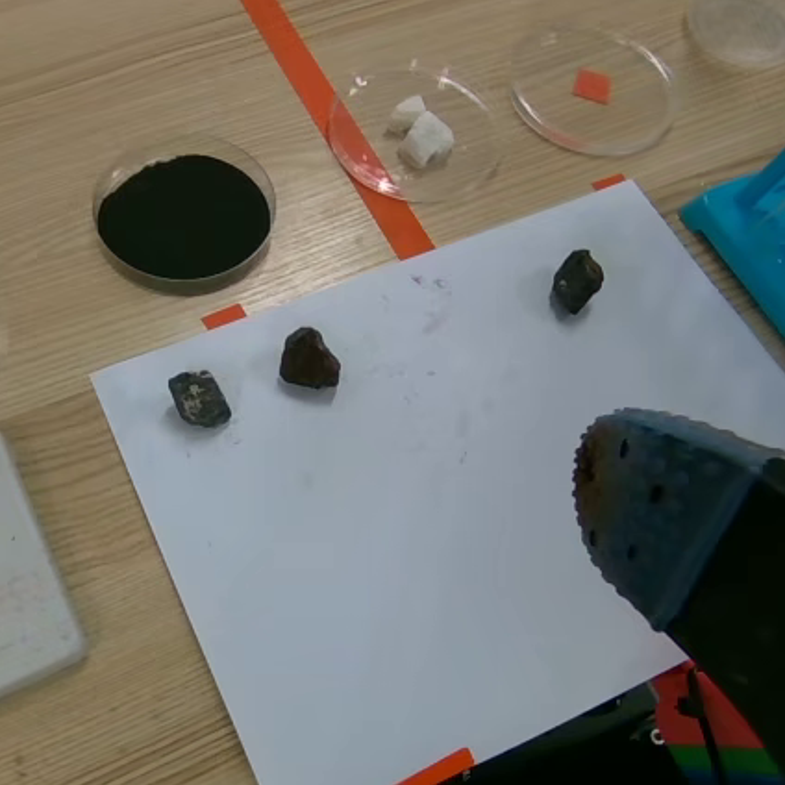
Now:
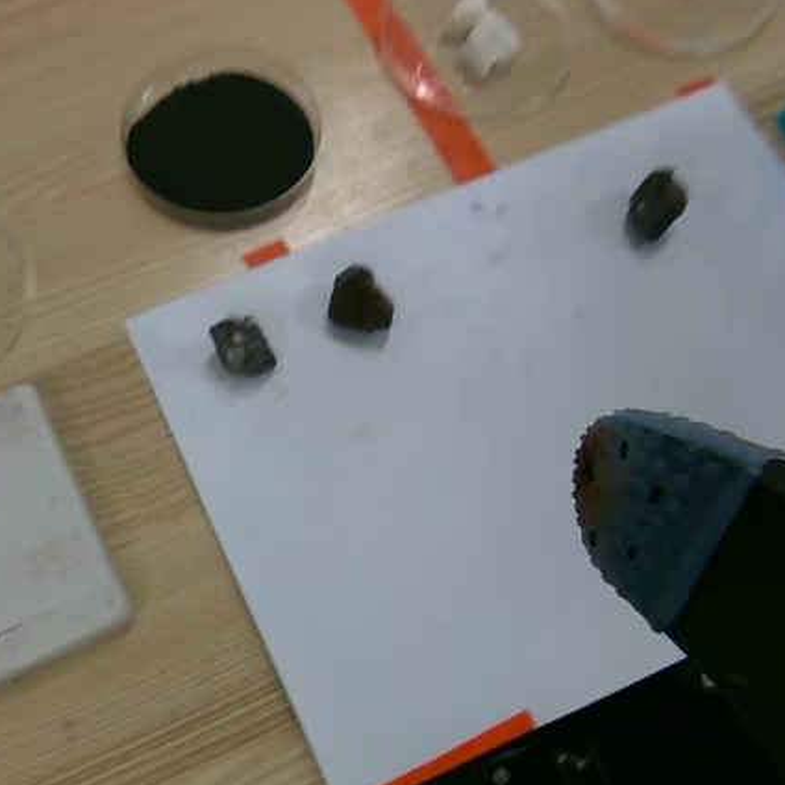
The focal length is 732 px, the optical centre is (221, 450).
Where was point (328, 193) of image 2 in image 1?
[282, 264]
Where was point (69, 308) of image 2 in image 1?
[38, 361]
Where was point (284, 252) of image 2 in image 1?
[240, 315]
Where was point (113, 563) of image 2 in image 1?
[70, 600]
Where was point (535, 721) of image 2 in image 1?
[475, 758]
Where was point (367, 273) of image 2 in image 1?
[315, 334]
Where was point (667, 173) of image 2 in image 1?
[584, 254]
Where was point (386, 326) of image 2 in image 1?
[332, 384]
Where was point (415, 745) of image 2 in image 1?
[358, 781]
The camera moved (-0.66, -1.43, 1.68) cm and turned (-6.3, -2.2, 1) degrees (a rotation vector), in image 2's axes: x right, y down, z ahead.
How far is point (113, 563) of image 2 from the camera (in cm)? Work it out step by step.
In image 1: (70, 600)
Lens distortion: small
Corrected for the turn = (70, 600) rotated by (6.3, 2.2, -1) degrees = (103, 519)
Shift in y = 519 − 563 = -44 px
Pixels from centre = 519 − 450 = 69 px
Depth = (focal length × move down − pixels from centre × move ahead) ÷ shift = (732 × (-1.43) − 69 × 1.68) ÷ (-44) = (-1046.76 − 115.92) ÷ (-44) = -1162.68 ÷ (-44) = 26.4 cm
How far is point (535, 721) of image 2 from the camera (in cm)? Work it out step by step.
In image 1: (475, 758)
Lens distortion: small
Corrected for the turn = (475, 758) rotated by (6.3, 2.2, -1) degrees = (501, 666)
Shift in y = 666 − 721 = -55 px
Pixels from centre = 666 − 450 = 216 px
Depth = (focal length × move down − pixels from centre × move ahead) ÷ shift = (732 × (-1.43) − 216 × 1.68) ÷ (-55) = (-1046.76 − 362.88) ÷ (-55) = -1409.64 ÷ (-55) = 25.6 cm
